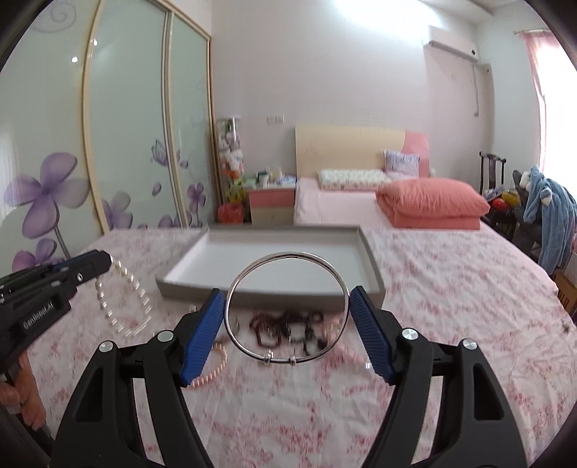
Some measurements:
What is the distance between the camera and the spot at column 120, row 309?
(1) 0.47m (2) 0.26m

2

Tell me the distance between the spot at column 391, row 166 and the spot at column 288, row 202.
(1) 1.12m (2) 0.55m

1

Depth to the spot at column 332, row 110, please.
(1) 1.06m (2) 7.22m (3) 3.81m (4) 2.01m

4

What's the distance to the spot at column 431, row 176 from the camera position?
(1) 4.38m (2) 2.07m

2

